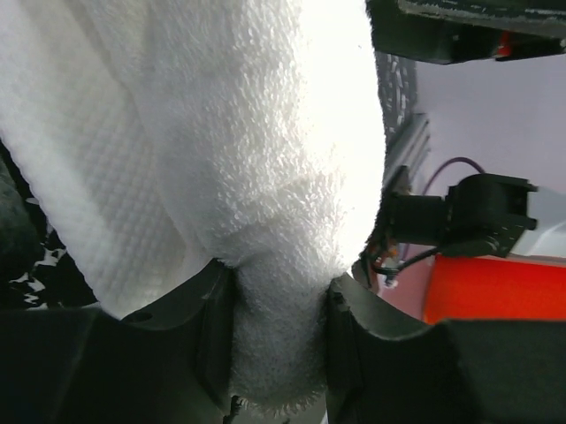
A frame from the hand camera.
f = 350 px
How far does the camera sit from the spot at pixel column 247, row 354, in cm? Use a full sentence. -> In camera coordinates, the spot at pixel column 247, row 354 has a depth of 11.6 cm.
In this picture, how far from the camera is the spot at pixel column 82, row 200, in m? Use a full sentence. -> Looking through the camera, the spot at pixel column 82, row 200 is about 0.125 m away.
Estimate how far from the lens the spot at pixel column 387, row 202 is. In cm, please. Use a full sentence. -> From the lens, the spot at pixel column 387, row 202 is about 43.6 cm away.
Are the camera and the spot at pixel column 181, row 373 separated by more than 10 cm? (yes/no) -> no
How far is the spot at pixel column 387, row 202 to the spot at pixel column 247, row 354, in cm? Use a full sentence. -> In the real scene, the spot at pixel column 387, row 202 and the spot at pixel column 247, row 354 are separated by 35.7 cm, point to point.
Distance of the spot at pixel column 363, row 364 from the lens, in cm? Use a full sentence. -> Seen from the camera, the spot at pixel column 363, row 364 lies at a depth of 6.6 cm.
